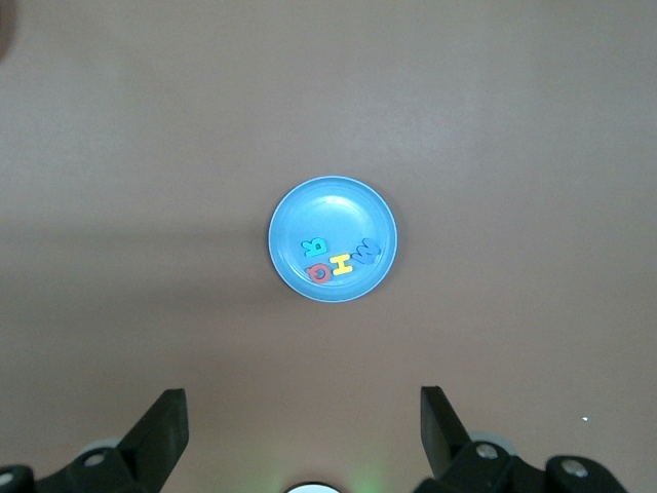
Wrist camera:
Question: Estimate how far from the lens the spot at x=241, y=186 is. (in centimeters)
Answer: Close to 62.1 cm.

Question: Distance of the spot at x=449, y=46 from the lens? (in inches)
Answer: That's 22.9 in.

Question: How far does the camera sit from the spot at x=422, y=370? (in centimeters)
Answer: It's 67.5 cm away.

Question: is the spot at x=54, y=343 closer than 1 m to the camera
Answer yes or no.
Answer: yes

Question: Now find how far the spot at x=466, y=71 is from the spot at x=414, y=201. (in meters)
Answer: About 0.207 m apart.

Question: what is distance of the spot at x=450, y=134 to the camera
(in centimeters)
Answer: I'd say 60.5 cm.

